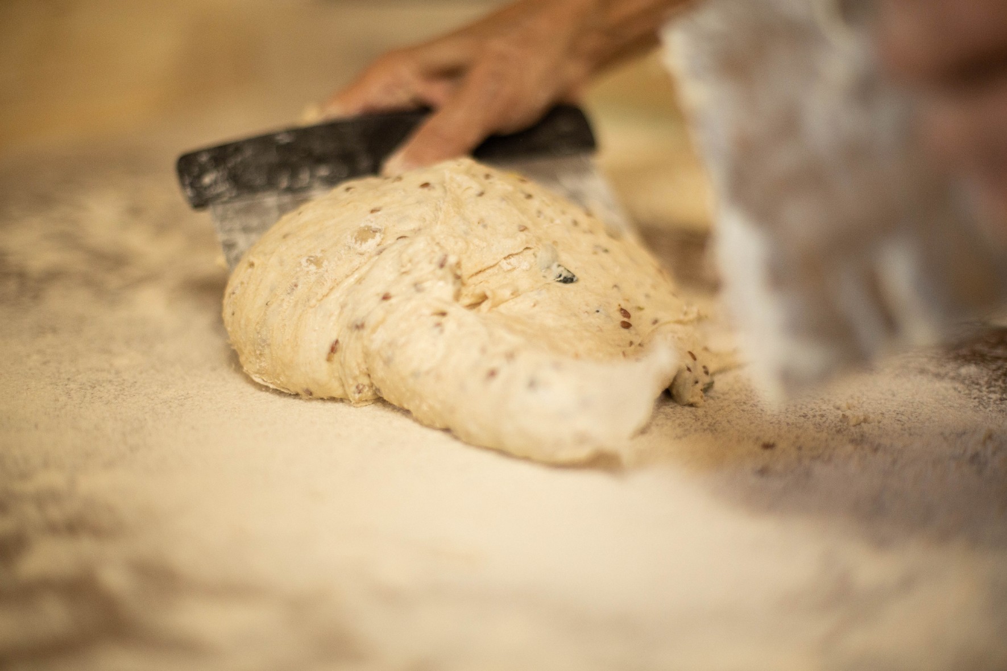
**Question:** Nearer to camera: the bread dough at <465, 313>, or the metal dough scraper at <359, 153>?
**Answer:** the bread dough

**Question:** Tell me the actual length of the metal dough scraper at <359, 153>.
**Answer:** 15.6 cm

